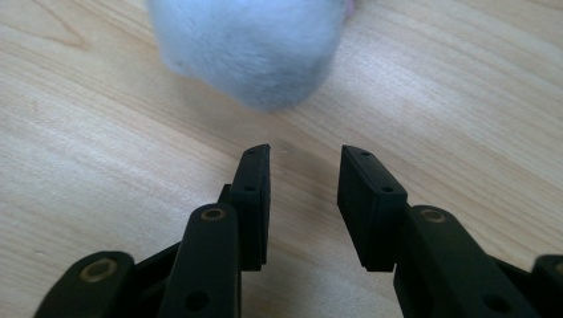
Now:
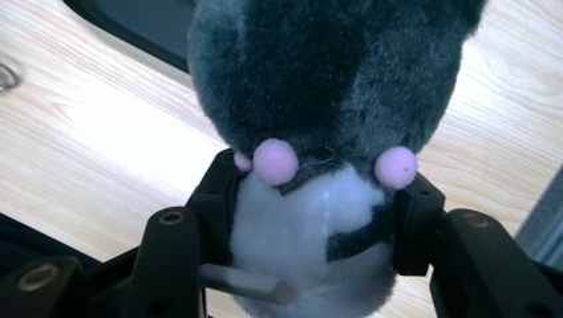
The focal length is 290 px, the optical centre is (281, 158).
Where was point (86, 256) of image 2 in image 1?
out of view
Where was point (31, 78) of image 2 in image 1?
out of view
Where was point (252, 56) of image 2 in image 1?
moved
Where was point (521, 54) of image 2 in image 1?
out of view
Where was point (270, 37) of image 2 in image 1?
out of view
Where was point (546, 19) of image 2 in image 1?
out of view
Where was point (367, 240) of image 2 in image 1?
moved
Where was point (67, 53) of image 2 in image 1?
out of view
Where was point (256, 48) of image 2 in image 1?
moved
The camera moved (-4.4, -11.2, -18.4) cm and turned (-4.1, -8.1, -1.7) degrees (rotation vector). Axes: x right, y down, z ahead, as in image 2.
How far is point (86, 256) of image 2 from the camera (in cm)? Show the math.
In image 1: out of view, so can't triangulate
Depth by eye ≈ 31.9 cm
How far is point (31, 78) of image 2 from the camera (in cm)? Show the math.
In image 1: out of view, so can't triangulate
Depth by eye ≈ 29.4 cm
